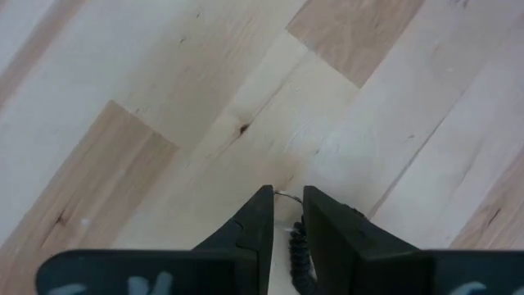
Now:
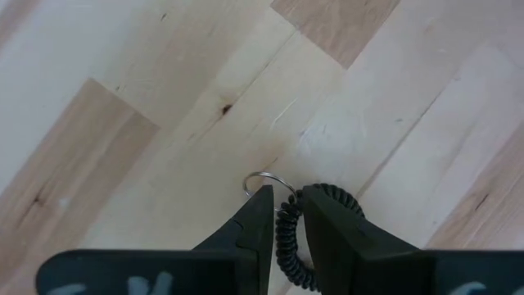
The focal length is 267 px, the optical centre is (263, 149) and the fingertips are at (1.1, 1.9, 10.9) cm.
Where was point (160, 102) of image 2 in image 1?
[178, 122]
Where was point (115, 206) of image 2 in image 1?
[136, 225]
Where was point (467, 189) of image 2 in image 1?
[479, 203]
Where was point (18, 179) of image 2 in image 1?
[41, 200]
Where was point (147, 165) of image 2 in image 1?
[167, 185]
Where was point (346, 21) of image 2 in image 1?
[358, 43]
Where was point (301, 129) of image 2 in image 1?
[316, 147]
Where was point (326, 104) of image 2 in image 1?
[340, 123]
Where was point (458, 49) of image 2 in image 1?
[465, 68]
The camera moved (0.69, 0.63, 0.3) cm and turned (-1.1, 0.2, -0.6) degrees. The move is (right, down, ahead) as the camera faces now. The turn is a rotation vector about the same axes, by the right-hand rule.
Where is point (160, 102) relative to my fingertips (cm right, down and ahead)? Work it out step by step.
Same point in image 1: (178, 122)
Lens distortion: small
With the camera's turn undone = (178, 122) rotated by (1.1, -0.2, 0.6) degrees = (177, 116)
Shift in x = 177 - 160 = 17 px
Pixels from centre = 177 - 263 = -86 px
Depth = (focal length * move right - pixels from centre * move ahead) / shift = (267 * 0.69 - (-86) * 0.3) / 17 = (184.23 - (-25.8)) / 17 = 210.03 / 17 = 12.4 cm
Right of the camera = (x - centre x) * depth / focal length = (160 - 263) * 12.4 / 267 = -4.8 cm
Down from the camera = (y - centre y) * depth / focal length = (102 - 149) * 12.4 / 267 = -2.2 cm
Offset = (right, down, depth) - fingertips = (-4.8, -2.2, 12.4) - (1.1, 1.9, 10.9) = (-5.9, -4.1, 1.5) cm
If I closed now, would that point be between the fingertips? no
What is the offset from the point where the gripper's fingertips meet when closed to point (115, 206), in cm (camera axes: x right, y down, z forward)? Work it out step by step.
Same point in image 1: (136, 225)
Lens distortion: small
With the camera's turn undone = (136, 225) rotated by (1.1, -0.2, 0.6) degrees = (135, 218)
Shift in x = 135 - 115 = 20 px
Pixels from centre = 135 - 263 = -128 px
Depth = (focal length * move right - pixels from centre * move ahead) / shift = (267 * 0.69 - (-128) * 0.3) / 20 = (184.23 - (-38.4)) / 20 = 222.63 / 20 = 11.1 cm
Right of the camera = (x - centre x) * depth / focal length = (115 - 263) * 11.1 / 267 = -6.2 cm
Down from the camera = (y - centre y) * depth / focal length = (206 - 149) * 11.1 / 267 = 2.4 cm
Offset = (right, down, depth) - fingertips = (-6.2, 2.4, 11.1) - (1.1, 1.9, 10.9) = (-7.3, 0.5, 0.2) cm
If I closed now, would that point be between the fingertips? no
